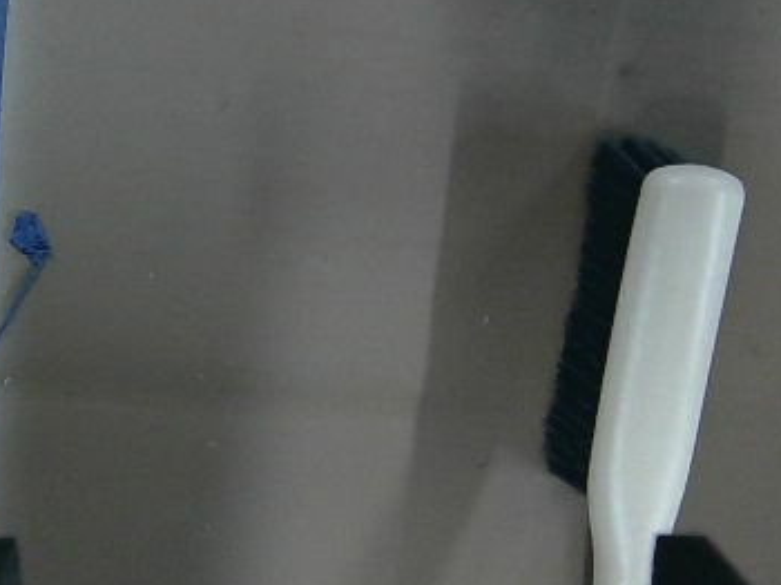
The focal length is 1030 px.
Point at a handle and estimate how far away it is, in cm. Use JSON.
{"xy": [690, 204], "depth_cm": 36.5}
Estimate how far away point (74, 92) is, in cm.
38.4
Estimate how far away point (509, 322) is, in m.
0.424
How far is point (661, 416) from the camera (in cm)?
38.1
